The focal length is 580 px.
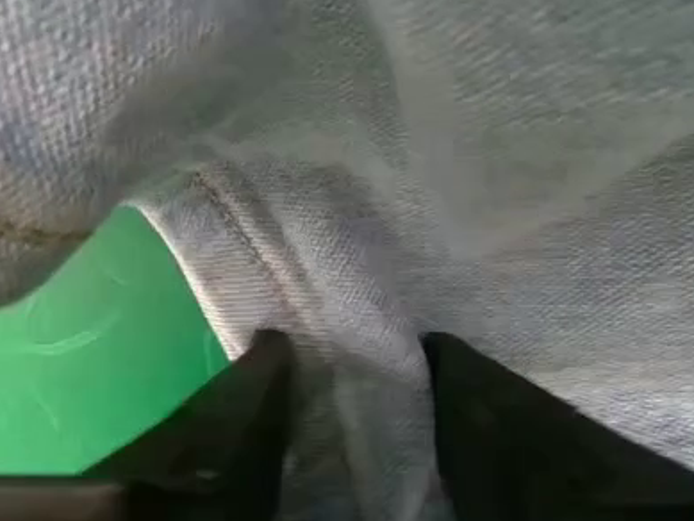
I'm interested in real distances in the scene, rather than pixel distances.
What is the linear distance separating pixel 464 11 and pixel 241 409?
0.066 m

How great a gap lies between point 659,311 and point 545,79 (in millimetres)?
42

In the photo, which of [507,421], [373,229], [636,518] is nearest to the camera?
[636,518]

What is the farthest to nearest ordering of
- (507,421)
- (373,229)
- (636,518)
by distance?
(373,229), (507,421), (636,518)

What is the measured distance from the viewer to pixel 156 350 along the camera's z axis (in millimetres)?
100

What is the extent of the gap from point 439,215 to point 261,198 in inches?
1.16

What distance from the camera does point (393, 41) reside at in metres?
0.089

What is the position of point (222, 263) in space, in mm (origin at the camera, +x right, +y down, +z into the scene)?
(-21, 0, 95)

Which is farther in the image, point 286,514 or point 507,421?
point 286,514

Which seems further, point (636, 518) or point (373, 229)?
point (373, 229)

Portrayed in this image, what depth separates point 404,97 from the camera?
92 millimetres

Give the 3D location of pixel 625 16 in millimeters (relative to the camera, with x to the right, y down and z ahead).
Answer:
(41, -36, 89)

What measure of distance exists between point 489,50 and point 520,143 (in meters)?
0.015

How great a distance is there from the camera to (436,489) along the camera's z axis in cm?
10.1

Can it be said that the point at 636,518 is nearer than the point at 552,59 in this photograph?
Yes

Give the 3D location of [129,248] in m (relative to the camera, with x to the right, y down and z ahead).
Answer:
(-0.038, -0.002, 0.098)

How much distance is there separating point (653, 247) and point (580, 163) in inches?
0.71

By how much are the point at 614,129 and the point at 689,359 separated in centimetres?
4.0

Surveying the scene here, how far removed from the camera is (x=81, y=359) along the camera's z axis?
0.327ft

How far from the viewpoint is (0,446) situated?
0.328 feet

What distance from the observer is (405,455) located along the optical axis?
0.099 meters

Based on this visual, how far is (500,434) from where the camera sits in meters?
0.074

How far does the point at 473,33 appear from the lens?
0.292ft
